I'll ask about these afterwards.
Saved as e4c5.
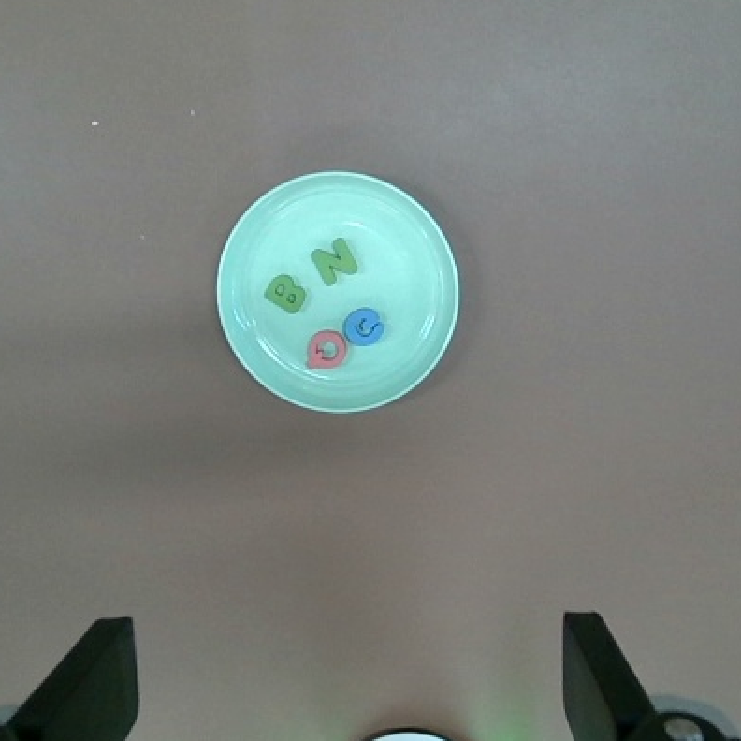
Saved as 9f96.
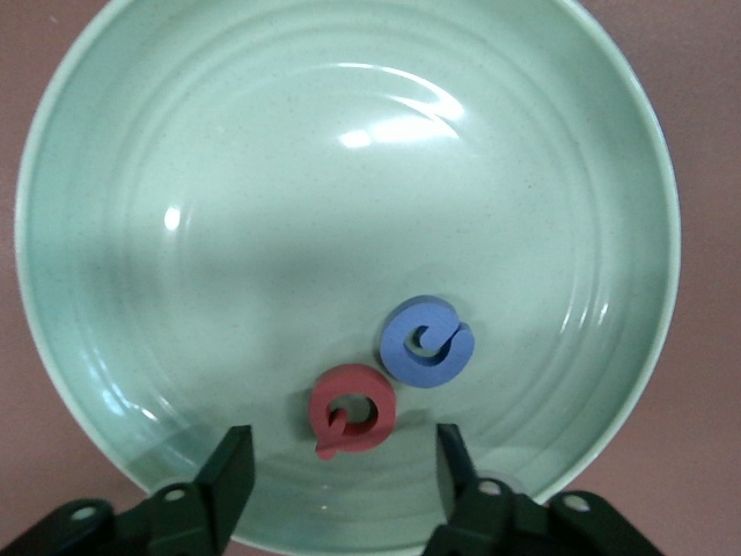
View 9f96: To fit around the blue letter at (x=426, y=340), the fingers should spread 31 millimetres.
